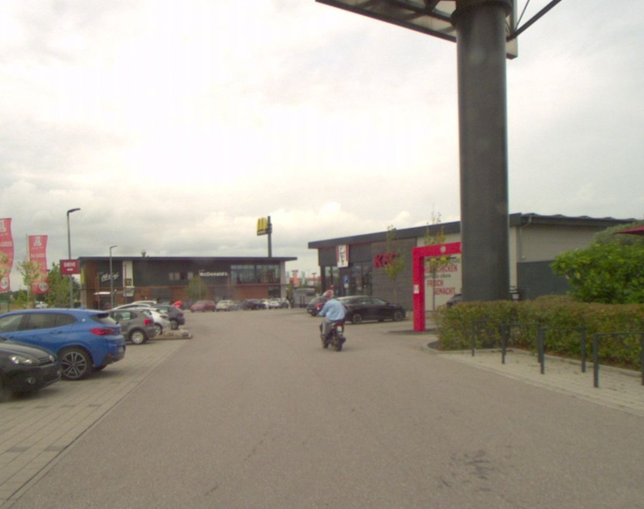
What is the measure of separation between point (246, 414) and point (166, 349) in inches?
470

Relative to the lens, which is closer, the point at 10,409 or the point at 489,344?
the point at 10,409

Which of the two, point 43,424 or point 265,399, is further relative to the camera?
point 265,399

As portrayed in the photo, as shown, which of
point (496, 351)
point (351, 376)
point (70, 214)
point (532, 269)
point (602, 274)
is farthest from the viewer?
point (532, 269)

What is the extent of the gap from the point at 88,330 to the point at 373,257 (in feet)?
114

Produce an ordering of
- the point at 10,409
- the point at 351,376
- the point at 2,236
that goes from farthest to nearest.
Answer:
the point at 2,236
the point at 351,376
the point at 10,409

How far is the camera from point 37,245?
113ft

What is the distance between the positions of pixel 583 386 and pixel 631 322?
149cm

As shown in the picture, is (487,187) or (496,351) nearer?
(496,351)

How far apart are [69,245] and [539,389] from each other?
66.7 feet

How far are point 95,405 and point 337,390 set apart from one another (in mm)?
4127

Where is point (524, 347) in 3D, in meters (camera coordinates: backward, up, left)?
(-13.15, -2.27, -4.70)

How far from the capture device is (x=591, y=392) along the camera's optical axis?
8.38 m

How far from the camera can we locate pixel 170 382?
10.7 m

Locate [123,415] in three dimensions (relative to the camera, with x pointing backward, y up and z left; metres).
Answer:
(-7.60, -2.44, 3.03)

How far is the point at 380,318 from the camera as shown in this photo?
29.4 metres

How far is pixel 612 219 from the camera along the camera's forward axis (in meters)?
35.0

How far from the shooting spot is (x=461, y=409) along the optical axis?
7.48 meters

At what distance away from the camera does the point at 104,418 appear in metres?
7.39

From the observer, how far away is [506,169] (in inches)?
573

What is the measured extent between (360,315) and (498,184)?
15.4 metres

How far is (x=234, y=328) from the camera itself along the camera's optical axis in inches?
1160

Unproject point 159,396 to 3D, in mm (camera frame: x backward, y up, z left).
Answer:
(-9090, -2541, 2945)
